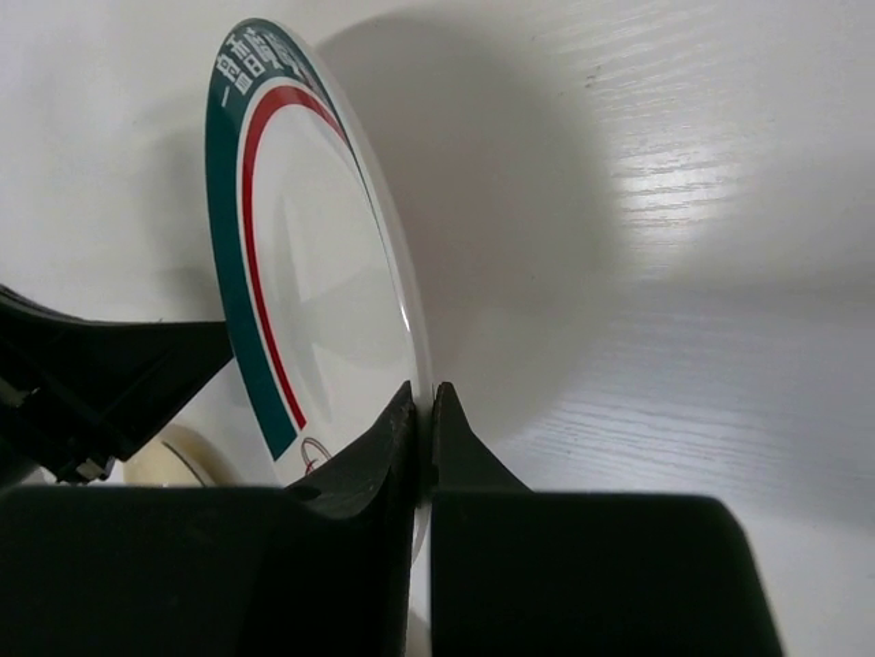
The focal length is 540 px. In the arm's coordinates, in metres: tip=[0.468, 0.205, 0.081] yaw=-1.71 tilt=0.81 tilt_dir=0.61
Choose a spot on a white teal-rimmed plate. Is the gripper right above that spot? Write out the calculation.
White teal-rimmed plate: pixel (317, 281)
Where the gripper would land: (530, 336)
Offset right in the image ≈ -0.089 m
Offset up in the image ≈ 0.013 m
Image right, in the arm's axes = (cos(yaw), sin(yaw)) = (cos(-1.71), sin(-1.71)) = (-0.139, -0.990)
Image up, in the arm's axes = (-sin(yaw), cos(yaw)) = (0.990, -0.139)
Move = offset right × image right + offset up × image up = -0.089 × (-0.139, -0.990) + 0.013 × (0.990, -0.139) = (0.025, 0.086) m
Target = tip + move = (0.468, 0.205) + (0.025, 0.086) = (0.493, 0.291) m
Length of the move = √(0.025² + 0.086²) = 0.090 m
Lined up (within 0.02 m)? 0.090 ≥ 0.02, so no
